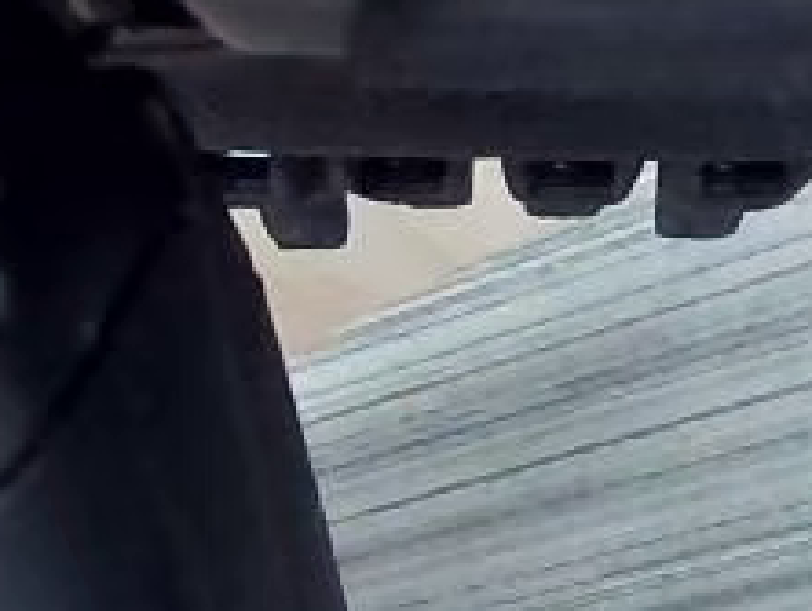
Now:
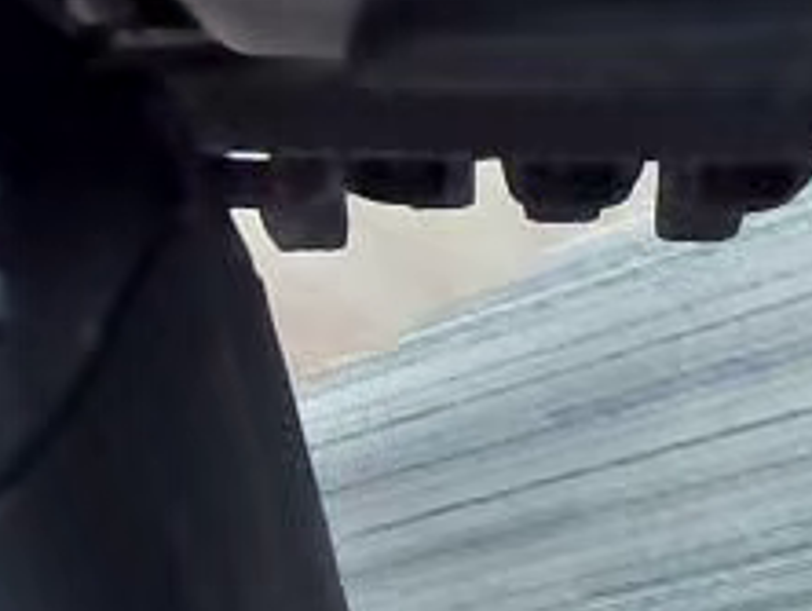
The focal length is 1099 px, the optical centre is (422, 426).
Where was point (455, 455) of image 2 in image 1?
[464, 431]
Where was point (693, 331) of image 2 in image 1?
[710, 297]
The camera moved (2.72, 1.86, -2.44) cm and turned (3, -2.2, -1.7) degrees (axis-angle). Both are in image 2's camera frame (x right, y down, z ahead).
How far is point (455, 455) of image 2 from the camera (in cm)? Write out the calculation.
Same point in image 1: (464, 431)
Lens distortion: small
With the camera's turn undone = (464, 431) rotated by (-3, 2.2, 1.7) degrees = (505, 491)
Parallax in x = 505 - 455 = 50 px
Pixels from centre = 505 - 422 = 83 px
Depth = (focal length * move right - pixels from centre * move ahead) / parallax = (1099 * 2.72 - 83 * (-2.44)) / 50 = (2989.28 - (-202.52)) / 50 = 3191.8 / 50 = 63.8 cm
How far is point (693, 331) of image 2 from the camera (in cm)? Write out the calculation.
Same point in image 1: (710, 297)
Lens distortion: small
With the camera's turn undone = (710, 297) rotated by (-3, 2.2, 1.7) degrees = (757, 363)
Parallax in x = 757 - 693 = 64 px
Pixels from centre = 757 - 422 = 335 px
Depth = (focal length * move right - pixels from centre * move ahead) / parallax = (1099 * 2.72 - 335 * (-2.44)) / 64 = (2989.28 - (-817.4)) / 64 = 3806.68 / 64 = 59.5 cm
